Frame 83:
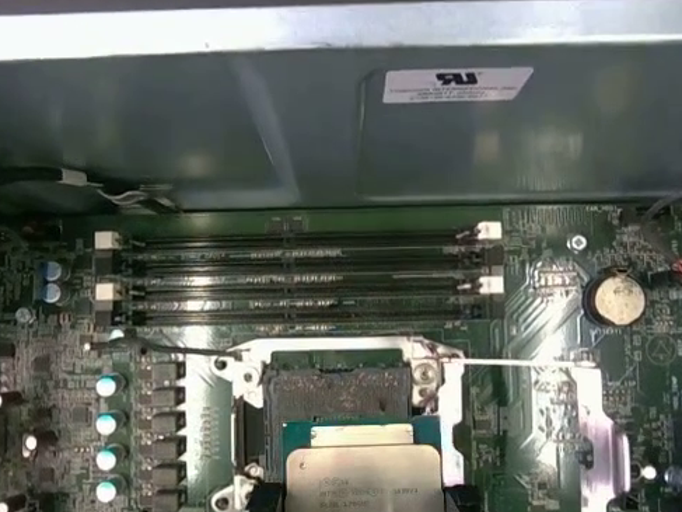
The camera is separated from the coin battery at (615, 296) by 8.7 inches.
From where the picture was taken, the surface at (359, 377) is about 8.6 inches away.
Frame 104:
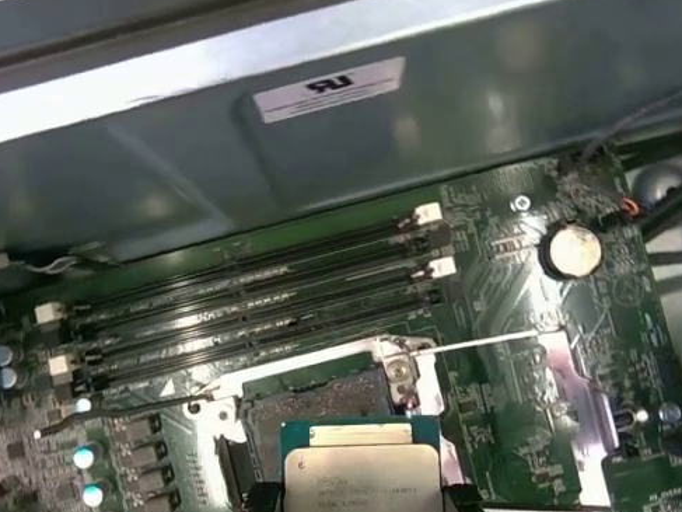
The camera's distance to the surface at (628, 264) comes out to 8.8 inches.
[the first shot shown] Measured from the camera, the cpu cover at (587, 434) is 6.9 inches away.
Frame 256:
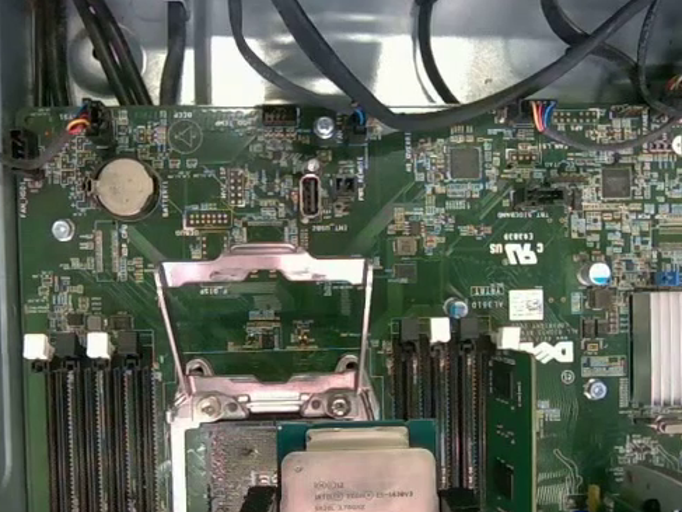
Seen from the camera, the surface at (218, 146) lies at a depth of 8.0 inches.
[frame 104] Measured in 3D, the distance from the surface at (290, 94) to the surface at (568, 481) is 7.3 inches.
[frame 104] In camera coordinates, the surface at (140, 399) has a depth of 8.5 inches.
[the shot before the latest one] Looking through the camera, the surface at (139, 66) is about 3.0 inches away.
